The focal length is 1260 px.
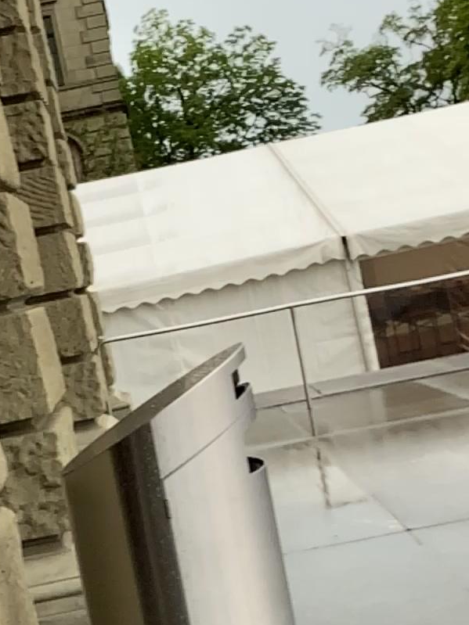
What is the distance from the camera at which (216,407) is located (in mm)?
2910

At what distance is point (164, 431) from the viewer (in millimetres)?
2831

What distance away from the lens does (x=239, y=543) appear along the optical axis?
9.56 ft

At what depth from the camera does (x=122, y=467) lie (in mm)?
2830
